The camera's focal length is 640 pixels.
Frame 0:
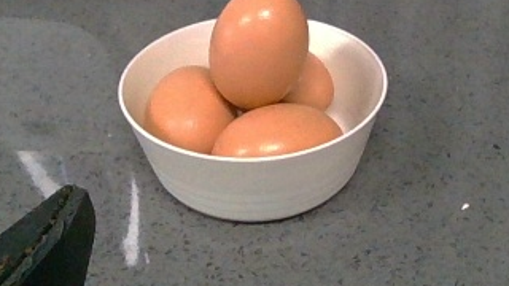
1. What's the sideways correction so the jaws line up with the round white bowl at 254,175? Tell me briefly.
Close to 2.1 centimetres to the left.
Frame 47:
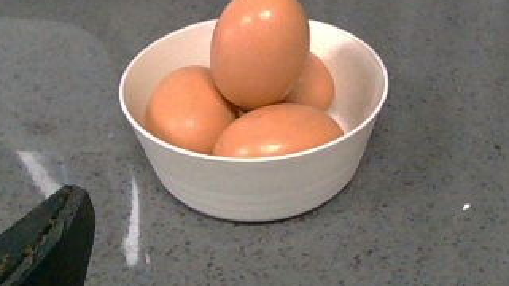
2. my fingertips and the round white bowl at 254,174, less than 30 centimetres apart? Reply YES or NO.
YES.
